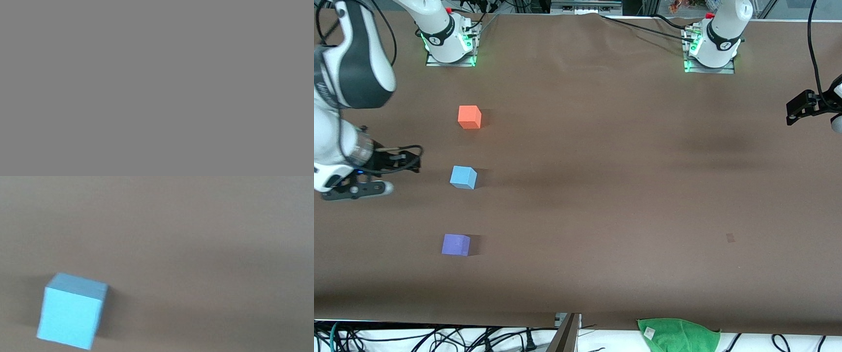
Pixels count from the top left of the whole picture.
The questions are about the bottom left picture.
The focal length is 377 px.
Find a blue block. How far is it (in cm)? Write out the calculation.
Position in the image: (72, 310)
Edges: (63, 343), (79, 276)
Apparent size = √((79 - 63)² + (343 - 276)²) = 69 px
Physical size ≈ 7.9 cm
Depth = focal length · physical size / apparent size = 377 · 7.9 / 69 = 43.2 cm
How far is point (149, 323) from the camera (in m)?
0.469
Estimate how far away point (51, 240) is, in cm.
44.5
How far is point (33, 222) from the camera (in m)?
0.440
